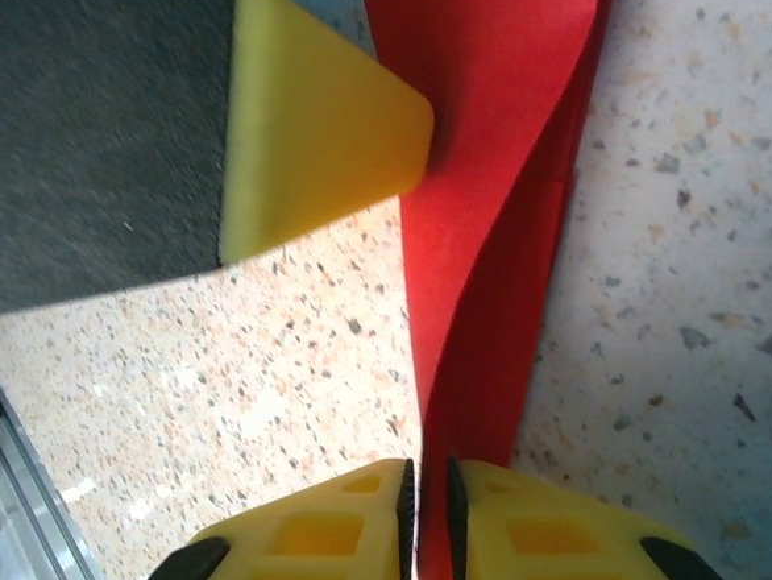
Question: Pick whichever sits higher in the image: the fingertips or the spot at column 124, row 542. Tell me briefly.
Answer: In the image, the fingertips appear higher than the spot at column 124, row 542.

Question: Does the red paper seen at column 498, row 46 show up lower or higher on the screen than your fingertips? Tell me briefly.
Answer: The red paper seen at column 498, row 46 is higher in the photo.

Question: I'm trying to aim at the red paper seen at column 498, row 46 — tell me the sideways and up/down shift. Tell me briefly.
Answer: Move 1 cm right and 7 cm up.

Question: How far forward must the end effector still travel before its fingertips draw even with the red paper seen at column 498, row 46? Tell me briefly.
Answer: 3 cm or so.

